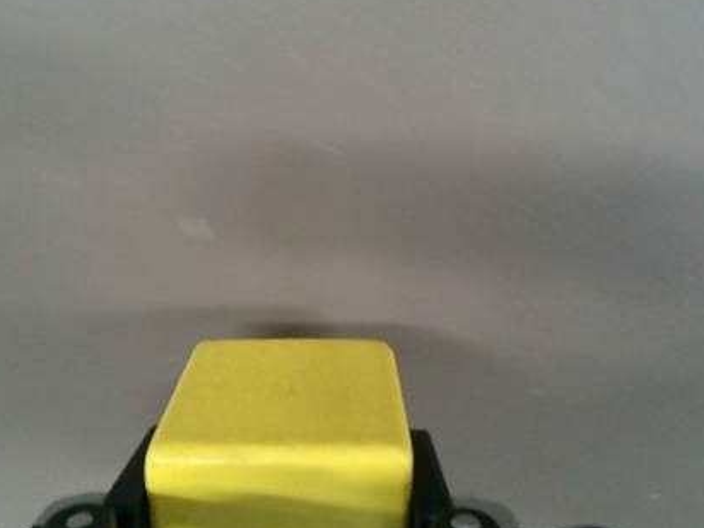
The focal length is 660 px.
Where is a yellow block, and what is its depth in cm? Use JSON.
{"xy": [282, 451], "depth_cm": 12.2}
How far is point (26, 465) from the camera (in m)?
0.202
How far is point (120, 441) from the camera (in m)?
0.200
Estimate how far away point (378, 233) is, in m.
0.181
